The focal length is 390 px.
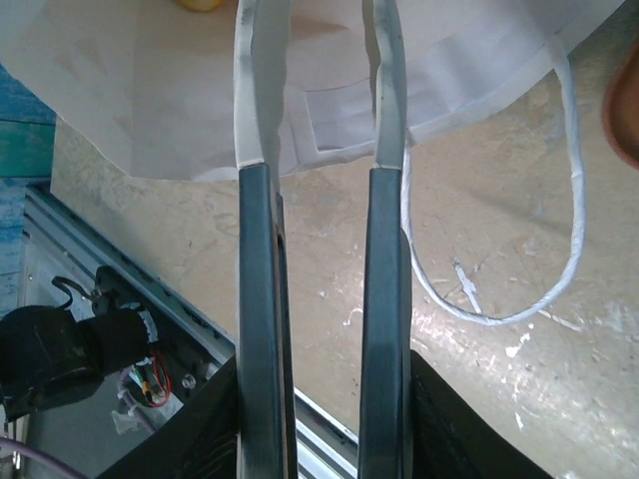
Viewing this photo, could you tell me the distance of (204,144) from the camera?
7.00 inches

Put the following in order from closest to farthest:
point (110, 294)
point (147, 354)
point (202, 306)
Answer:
point (202, 306) < point (147, 354) < point (110, 294)

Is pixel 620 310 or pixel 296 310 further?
pixel 296 310

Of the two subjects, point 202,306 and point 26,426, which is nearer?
point 202,306

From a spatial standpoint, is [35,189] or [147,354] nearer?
[147,354]

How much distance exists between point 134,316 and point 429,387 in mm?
406

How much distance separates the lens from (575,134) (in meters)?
0.206

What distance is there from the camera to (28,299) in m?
0.620

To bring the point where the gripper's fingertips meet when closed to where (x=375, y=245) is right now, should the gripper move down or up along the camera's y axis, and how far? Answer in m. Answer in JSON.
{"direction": "up", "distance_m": 0.031}

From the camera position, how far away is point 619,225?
20.1 centimetres

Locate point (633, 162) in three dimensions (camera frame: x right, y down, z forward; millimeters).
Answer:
(152, -36, 187)

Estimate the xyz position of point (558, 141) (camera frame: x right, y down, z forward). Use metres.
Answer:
(0.130, -0.052, 0.210)

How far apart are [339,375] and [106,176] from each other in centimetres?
35.3

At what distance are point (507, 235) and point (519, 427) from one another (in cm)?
12.0

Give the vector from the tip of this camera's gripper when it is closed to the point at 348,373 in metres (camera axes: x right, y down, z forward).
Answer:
(0.021, 0.073, 0.208)

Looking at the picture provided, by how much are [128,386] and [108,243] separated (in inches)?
7.03

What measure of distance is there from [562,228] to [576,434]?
120 mm

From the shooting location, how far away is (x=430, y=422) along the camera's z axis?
6.7 cm

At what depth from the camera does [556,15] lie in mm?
192

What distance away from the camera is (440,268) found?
25.4 centimetres

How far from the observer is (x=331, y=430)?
0.322 metres

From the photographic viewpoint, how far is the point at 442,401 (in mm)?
67

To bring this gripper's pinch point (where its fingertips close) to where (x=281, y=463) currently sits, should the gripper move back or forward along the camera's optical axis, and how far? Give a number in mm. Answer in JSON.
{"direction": "back", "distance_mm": 23}

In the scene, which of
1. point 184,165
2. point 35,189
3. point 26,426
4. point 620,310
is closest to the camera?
point 184,165

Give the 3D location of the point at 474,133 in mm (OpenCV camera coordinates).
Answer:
(93, -62, 233)

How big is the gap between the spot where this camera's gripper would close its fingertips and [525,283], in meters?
0.178

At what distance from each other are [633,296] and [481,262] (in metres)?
0.076
